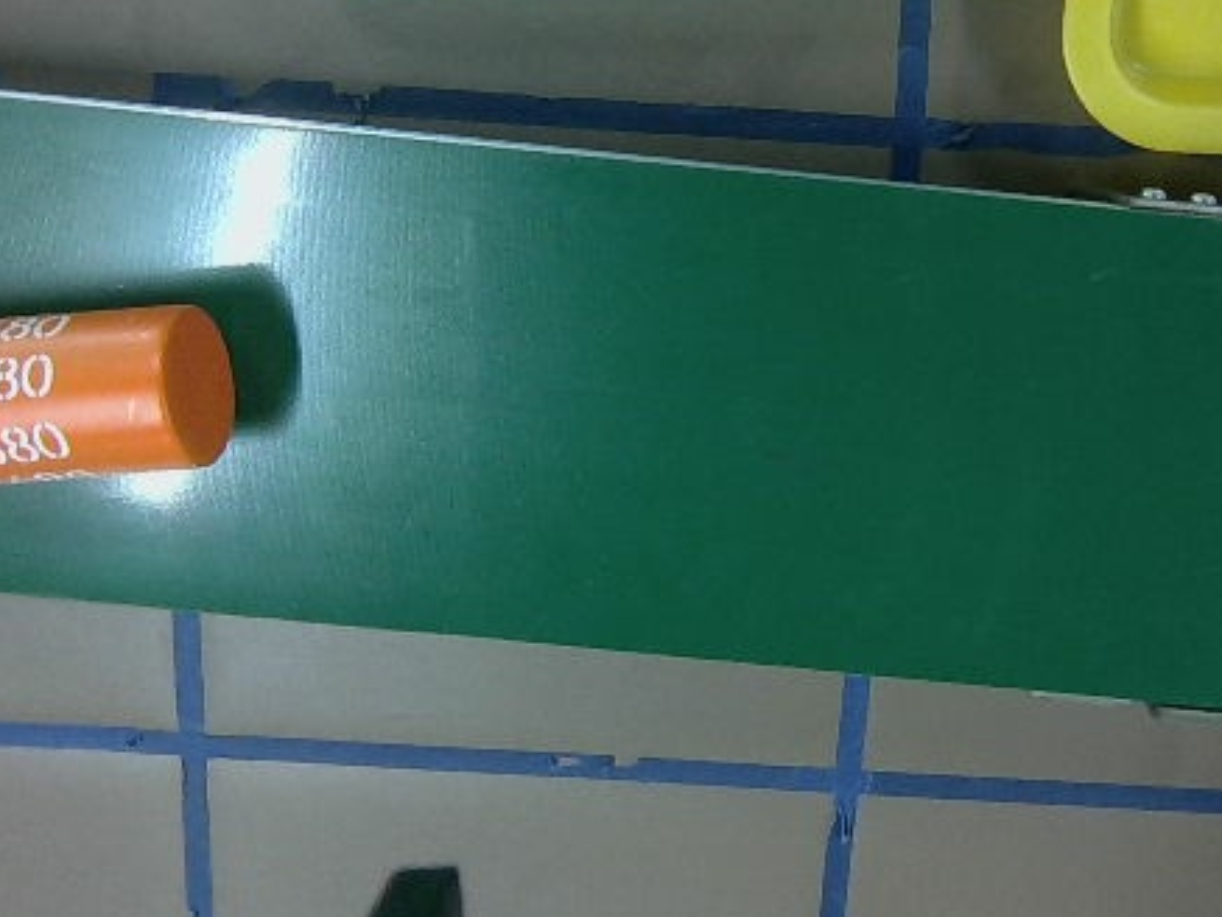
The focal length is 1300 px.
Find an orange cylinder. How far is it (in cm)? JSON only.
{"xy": [62, 392], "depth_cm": 35.0}
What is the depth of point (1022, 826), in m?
0.491
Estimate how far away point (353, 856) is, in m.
0.496
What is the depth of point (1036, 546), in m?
0.390
